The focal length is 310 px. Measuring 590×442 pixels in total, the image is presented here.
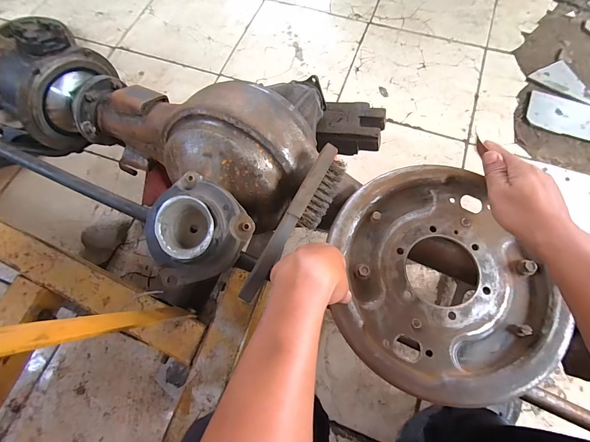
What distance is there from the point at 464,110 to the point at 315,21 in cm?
56.9

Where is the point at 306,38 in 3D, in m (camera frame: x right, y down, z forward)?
(0.038, -0.604, 1.016)

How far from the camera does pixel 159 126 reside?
48.0cm

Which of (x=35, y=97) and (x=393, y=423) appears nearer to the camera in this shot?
(x=35, y=97)

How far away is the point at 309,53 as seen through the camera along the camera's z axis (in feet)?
3.269

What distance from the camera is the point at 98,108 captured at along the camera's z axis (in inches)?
20.42

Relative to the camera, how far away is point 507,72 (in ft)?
3.087

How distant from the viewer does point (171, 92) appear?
0.923m

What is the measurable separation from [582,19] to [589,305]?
123.4 centimetres

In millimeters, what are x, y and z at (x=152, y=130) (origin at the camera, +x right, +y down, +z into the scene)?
(-227, -145, 489)

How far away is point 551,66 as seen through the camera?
93.7cm

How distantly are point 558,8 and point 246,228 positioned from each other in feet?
4.380

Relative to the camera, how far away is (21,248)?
1.980ft

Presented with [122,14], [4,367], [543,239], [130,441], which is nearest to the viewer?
[543,239]

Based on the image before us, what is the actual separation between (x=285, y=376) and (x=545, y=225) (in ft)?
0.976

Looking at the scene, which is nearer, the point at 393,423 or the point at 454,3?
the point at 393,423

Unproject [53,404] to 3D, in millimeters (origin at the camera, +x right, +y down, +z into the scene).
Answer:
(-506, 385, 642)

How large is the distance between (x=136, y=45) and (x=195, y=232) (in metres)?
0.887

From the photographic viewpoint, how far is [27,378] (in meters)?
0.654

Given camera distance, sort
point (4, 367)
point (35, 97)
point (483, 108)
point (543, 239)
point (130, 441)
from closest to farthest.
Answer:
point (543, 239) → point (35, 97) → point (4, 367) → point (130, 441) → point (483, 108)

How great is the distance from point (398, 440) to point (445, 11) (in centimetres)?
124.9

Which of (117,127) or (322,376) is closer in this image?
(117,127)

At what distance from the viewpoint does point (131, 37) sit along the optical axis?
986mm
